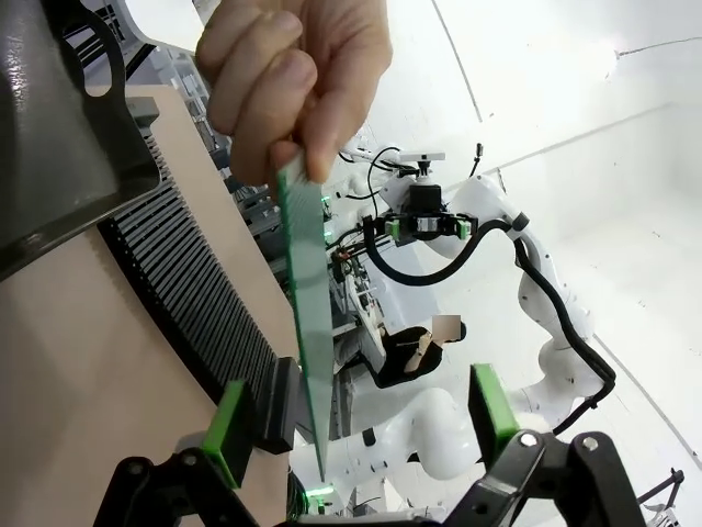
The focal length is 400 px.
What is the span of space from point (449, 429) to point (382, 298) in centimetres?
185.4

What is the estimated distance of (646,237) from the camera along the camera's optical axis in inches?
152.06

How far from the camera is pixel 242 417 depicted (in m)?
0.127

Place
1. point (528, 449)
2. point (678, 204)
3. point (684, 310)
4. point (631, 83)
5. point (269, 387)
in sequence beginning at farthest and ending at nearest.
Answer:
point (678, 204)
point (631, 83)
point (684, 310)
point (269, 387)
point (528, 449)

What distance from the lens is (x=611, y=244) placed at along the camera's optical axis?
4.056 m

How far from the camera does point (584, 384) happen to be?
68.1 cm

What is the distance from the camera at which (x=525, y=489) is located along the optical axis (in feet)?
0.269

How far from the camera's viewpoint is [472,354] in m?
3.884

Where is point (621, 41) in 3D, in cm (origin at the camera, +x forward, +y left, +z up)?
(333.7, -318.2, 268.2)

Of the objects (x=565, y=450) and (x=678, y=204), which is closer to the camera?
(x=565, y=450)

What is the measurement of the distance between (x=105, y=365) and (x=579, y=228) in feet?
17.012

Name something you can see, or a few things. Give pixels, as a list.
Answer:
- PCB [312,328]

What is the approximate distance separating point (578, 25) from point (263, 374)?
4.773 metres

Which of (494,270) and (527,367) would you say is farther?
(494,270)

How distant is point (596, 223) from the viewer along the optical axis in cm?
438.9

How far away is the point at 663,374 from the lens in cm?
257.5

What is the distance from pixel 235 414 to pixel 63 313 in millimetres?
240

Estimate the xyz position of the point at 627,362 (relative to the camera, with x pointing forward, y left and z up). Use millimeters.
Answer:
(2846, -2444, -827)
